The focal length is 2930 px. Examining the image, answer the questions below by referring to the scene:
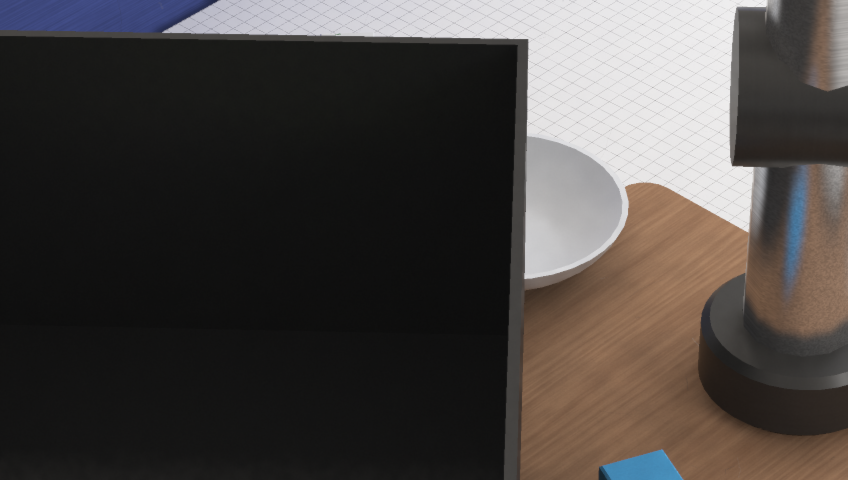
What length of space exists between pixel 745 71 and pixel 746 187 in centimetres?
25.8

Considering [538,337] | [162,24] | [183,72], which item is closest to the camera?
[183,72]

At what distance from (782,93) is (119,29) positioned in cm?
47.4

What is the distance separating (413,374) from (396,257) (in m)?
0.056

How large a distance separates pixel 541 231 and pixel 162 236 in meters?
0.203

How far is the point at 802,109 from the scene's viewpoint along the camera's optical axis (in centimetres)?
124.7

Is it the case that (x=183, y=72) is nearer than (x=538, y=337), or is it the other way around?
(x=183, y=72)

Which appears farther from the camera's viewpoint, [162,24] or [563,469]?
[162,24]

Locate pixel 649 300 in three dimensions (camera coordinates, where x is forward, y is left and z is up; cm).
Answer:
(142.6, -11.0, -2.9)

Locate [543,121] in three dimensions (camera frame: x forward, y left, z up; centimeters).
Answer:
(154.7, -6.3, 6.3)

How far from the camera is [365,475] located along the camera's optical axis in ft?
4.342

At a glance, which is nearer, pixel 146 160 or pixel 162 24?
pixel 146 160

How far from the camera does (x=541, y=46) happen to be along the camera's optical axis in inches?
63.11

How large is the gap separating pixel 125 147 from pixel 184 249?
0.207 feet

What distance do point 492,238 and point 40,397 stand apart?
0.224 meters

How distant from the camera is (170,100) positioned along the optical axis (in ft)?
4.350

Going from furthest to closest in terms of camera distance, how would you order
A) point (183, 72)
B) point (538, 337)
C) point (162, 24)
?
point (162, 24), point (538, 337), point (183, 72)

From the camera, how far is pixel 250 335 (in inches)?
55.23

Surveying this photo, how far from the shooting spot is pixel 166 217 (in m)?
1.367

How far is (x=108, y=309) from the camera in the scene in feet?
4.601

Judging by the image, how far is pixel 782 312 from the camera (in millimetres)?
1325

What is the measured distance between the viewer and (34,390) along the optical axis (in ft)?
4.502

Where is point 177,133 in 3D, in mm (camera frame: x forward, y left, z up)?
(1337, 112, 49)
